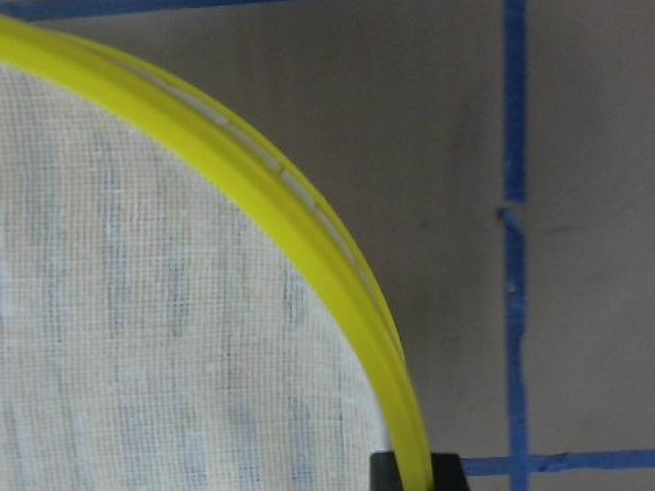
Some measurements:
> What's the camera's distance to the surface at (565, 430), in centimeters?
31.1
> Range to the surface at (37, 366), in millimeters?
191
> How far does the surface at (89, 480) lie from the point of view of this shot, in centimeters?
19.3
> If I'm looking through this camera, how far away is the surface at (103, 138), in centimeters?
17.0
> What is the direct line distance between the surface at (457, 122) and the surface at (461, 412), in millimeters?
144
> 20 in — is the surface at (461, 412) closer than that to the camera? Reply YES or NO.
YES
